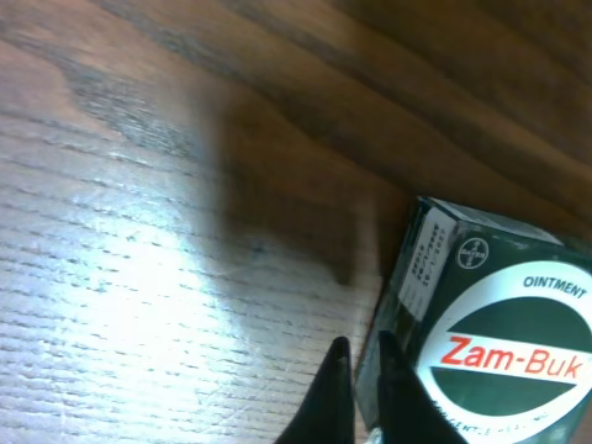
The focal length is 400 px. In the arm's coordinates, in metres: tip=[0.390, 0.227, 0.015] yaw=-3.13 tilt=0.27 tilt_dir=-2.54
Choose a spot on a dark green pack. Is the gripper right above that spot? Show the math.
Dark green pack: at (512, 301)
Where the gripper would land: (335, 324)
Error right in the picture ≈ 0.036 m
Error up in the picture ≈ 0.017 m
Picture right, in the arm's axes = (cos(yaw), sin(yaw)) = (cos(-3.13), sin(-3.13)) = (-1.000, -0.012)
Picture up, in the arm's axes = (-sin(yaw), cos(yaw)) = (0.012, -1.000)
Move = error right × picture right + error up × picture up = 0.036 × (-1.000, -0.012) + 0.017 × (0.012, -1.000) = (-0.036, -0.017) m
Target = tip + move = (0.390, 0.227) + (-0.036, -0.017) = (0.354, 0.210) m
Length of the move = √((-0.036)² + (-0.017)²) = 0.040 m
Lined up (within 0.02 m)? 0.040 ≥ 0.02, so no
